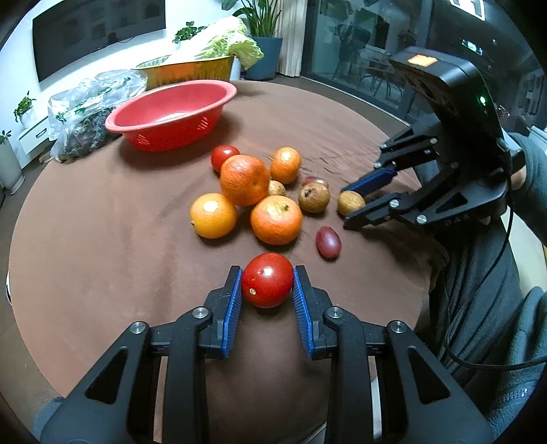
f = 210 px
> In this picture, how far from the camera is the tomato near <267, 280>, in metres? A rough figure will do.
Roughly 0.11 metres
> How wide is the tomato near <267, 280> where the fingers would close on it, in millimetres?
Roughly 28 millimetres
